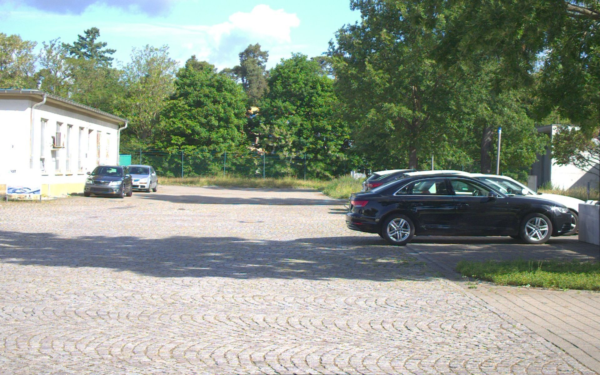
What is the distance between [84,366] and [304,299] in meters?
4.78

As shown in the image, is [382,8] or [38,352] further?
[382,8]

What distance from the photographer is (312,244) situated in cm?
2176

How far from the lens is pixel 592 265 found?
16085mm

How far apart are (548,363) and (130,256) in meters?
11.2

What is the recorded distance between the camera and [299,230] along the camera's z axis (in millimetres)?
26536

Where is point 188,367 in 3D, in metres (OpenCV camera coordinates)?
(-0.83, 1.39, 8.18)

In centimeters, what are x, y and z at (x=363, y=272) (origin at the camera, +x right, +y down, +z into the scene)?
(99, 132, 1609)

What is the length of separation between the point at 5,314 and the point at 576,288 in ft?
23.0

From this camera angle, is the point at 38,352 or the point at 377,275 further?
the point at 377,275

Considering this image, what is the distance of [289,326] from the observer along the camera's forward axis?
1026cm

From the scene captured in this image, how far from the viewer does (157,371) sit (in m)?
8.00

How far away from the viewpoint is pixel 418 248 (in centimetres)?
2087

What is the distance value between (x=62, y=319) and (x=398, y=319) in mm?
3354

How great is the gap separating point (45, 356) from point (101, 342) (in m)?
0.80

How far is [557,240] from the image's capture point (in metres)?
22.7

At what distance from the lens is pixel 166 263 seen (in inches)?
683

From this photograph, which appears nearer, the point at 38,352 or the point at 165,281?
the point at 38,352

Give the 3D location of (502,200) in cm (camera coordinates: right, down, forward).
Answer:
(416, 34, 2174)

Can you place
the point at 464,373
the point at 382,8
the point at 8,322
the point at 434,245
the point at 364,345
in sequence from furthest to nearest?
the point at 382,8 → the point at 434,245 → the point at 8,322 → the point at 364,345 → the point at 464,373

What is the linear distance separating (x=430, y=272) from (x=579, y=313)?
4.56 meters

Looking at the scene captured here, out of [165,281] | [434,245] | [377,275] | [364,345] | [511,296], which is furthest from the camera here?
[434,245]

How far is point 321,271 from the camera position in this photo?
1612cm
